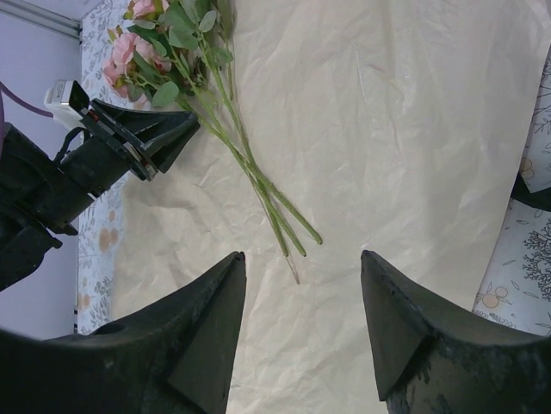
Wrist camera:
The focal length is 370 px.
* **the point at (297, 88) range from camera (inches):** 16.1
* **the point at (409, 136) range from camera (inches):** 12.1
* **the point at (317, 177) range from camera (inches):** 15.2
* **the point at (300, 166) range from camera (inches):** 15.8
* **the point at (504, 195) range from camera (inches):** 10.3
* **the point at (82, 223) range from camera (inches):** 31.1
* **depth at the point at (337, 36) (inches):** 14.8
